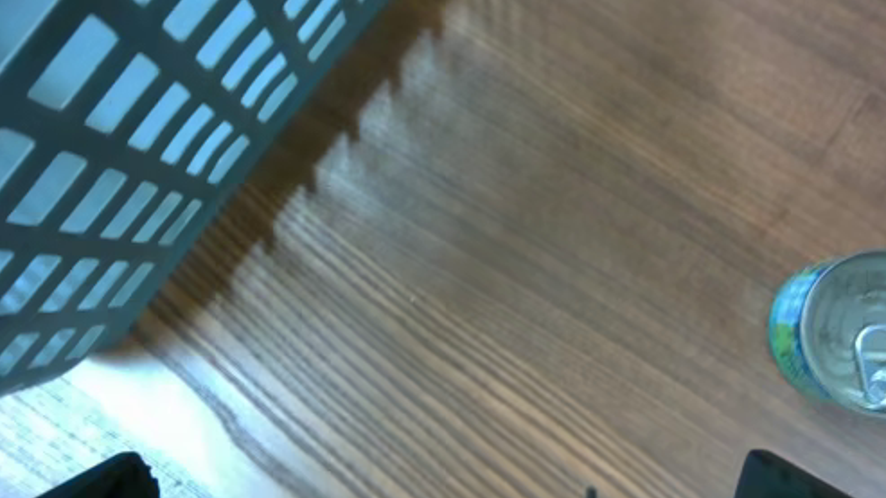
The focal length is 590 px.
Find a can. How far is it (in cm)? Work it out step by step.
Location: (870, 319)
Opposite edges: (872, 250), (872, 414)
Span in the image = 414 - 250 = 164 px
Physical span: about 7.4 cm
Depth = focal length * physical span / span in the image = 590 * 7.4 / 164 = 26.6 cm
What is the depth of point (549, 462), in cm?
29.7
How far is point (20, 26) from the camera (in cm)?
12.9
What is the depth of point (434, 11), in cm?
32.0
